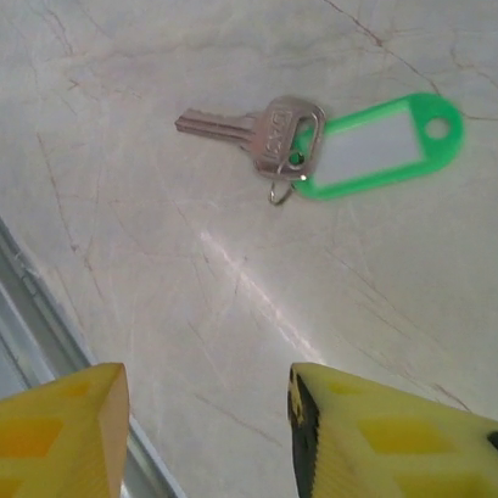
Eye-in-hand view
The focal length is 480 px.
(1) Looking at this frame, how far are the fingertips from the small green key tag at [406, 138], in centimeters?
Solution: 8.6 cm.
